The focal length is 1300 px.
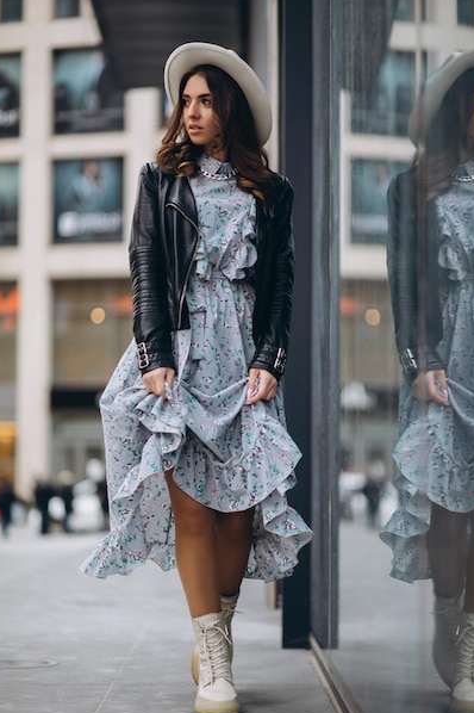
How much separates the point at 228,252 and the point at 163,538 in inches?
32.3

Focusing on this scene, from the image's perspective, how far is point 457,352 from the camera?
202 centimetres

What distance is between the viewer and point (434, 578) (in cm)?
209

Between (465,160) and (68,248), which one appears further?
(68,248)

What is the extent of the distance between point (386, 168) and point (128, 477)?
4.22ft

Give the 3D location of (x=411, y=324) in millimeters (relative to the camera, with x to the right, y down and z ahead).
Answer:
(304, -55, 2255)

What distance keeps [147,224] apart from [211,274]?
0.22 meters

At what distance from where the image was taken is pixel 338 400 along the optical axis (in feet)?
13.1

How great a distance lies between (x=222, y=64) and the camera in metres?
3.58

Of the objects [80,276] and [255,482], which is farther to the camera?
[80,276]

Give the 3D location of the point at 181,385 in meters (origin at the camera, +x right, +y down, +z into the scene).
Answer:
(-0.15, 0.08, 3.41)

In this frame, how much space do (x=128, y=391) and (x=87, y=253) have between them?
37995mm

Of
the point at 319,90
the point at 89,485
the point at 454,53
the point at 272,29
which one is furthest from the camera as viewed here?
the point at 89,485

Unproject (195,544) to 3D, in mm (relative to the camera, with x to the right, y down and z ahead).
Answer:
(-109, 497, 3435)

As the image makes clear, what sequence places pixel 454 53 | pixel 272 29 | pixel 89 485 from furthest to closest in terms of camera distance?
pixel 89 485, pixel 272 29, pixel 454 53

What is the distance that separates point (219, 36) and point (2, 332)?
29.9 metres

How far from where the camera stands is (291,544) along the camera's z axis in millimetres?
3479

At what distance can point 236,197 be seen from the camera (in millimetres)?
3582

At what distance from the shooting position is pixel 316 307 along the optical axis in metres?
4.75

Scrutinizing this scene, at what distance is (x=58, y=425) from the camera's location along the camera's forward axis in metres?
41.6

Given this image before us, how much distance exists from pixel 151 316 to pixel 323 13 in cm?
154

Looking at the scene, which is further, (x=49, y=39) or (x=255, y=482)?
(x=49, y=39)

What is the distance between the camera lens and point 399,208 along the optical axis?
2.35 metres
